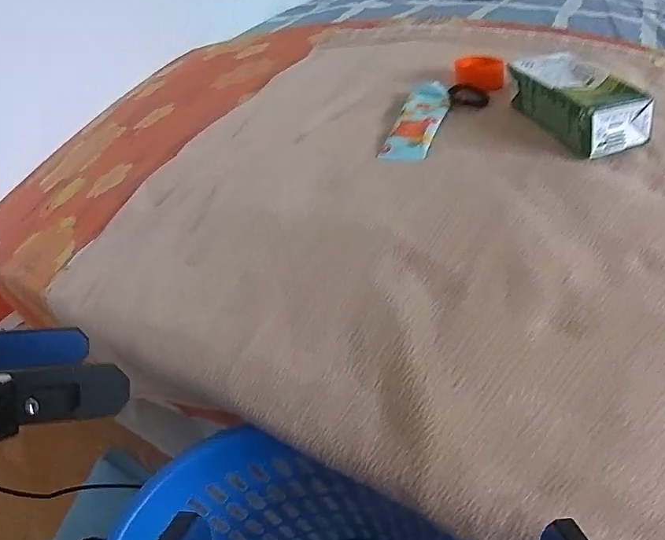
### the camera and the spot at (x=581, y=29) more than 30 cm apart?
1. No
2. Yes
2. Yes

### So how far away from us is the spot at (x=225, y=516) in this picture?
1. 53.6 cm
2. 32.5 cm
2. 32.5 cm

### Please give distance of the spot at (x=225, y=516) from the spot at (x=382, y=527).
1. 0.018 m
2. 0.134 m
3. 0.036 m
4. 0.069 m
2. 0.134 m

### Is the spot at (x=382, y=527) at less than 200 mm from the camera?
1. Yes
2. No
2. No

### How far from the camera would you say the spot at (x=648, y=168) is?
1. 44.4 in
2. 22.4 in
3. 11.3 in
3. 11.3 in

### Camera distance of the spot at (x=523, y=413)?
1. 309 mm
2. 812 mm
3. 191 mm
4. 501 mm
3. 191 mm

